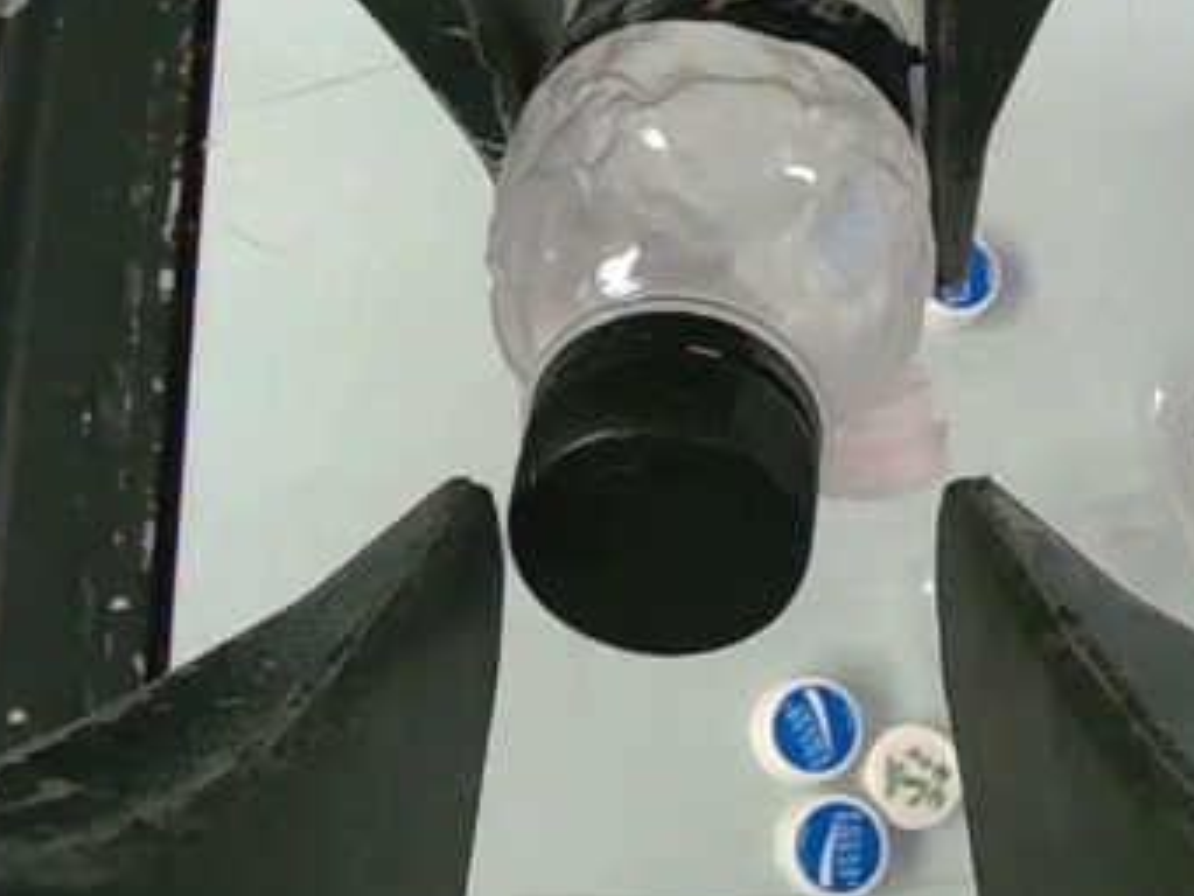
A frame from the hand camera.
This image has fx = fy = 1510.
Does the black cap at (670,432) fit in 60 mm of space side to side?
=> Yes.
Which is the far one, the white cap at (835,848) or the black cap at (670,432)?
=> white cap
